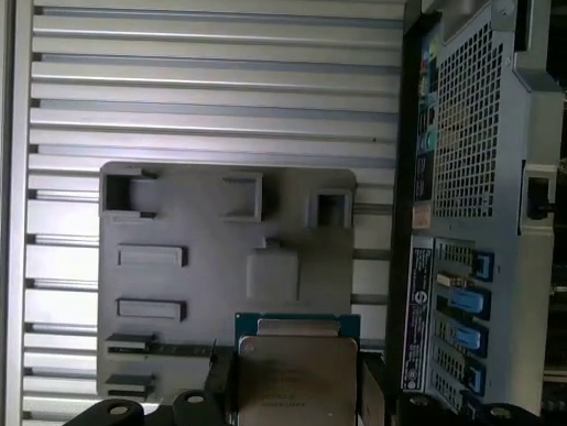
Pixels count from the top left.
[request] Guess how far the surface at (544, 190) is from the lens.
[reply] It's 21.0 centimeters away.
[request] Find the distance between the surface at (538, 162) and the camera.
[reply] That's 21.0 centimeters.
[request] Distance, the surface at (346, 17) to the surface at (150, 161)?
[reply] My estimate is 20.8 centimeters.
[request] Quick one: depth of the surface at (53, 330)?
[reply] It's 37.1 centimeters away.
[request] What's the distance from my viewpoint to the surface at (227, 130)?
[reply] I'd say 37.7 centimeters.
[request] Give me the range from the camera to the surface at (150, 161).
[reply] About 37.5 centimeters.
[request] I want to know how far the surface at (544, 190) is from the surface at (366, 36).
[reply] Somewhere around 22.6 centimeters.
